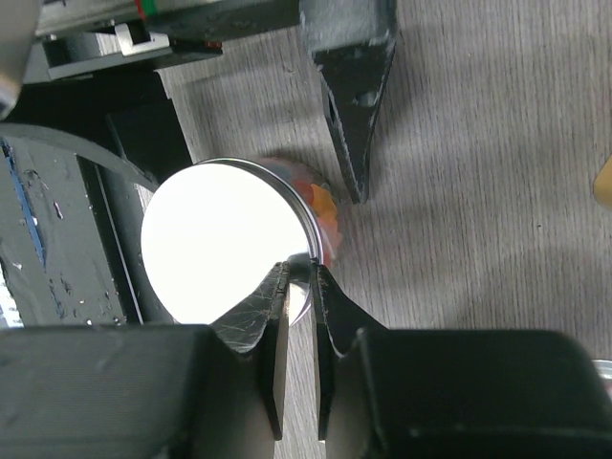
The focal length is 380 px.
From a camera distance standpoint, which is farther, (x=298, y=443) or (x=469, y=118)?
(x=298, y=443)

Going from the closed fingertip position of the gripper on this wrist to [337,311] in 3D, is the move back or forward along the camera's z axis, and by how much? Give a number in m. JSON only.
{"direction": "back", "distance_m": 0.056}

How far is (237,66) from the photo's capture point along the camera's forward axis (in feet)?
0.665

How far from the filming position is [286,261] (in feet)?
0.482

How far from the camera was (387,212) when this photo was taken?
0.199 meters

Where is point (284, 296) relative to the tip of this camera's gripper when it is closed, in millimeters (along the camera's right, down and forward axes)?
(-4, 3, -34)

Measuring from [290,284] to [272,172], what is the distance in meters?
0.046

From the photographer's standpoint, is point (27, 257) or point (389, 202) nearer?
point (389, 202)

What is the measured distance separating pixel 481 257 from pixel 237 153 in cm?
14.4

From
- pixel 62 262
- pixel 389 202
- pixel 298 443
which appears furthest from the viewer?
pixel 62 262

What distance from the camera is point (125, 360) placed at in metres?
0.032

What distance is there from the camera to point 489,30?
165 mm

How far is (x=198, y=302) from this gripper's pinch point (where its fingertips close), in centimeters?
5.2

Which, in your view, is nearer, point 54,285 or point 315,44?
point 315,44

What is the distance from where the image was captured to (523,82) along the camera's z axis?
16.6 centimetres

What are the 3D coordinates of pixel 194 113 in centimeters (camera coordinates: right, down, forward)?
(-6.6, -6.7, 21.7)

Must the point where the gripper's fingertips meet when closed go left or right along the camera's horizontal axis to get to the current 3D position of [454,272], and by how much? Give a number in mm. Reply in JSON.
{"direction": "right", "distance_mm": 80}

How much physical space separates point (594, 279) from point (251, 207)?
0.165 m

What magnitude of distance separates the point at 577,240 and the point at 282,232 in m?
0.140

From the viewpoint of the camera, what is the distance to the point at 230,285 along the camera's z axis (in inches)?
6.31

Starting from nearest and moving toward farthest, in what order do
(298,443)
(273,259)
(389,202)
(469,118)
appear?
(273,259)
(469,118)
(389,202)
(298,443)

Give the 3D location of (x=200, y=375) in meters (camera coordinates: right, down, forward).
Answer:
(-0.012, 0.016, 0.040)

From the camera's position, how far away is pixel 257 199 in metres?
0.149

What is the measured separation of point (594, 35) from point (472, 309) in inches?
5.30

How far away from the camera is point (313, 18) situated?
0.271 feet

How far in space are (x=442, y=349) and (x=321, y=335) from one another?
5.1cm

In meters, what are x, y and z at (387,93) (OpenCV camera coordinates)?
(0.040, -0.067, 0.184)
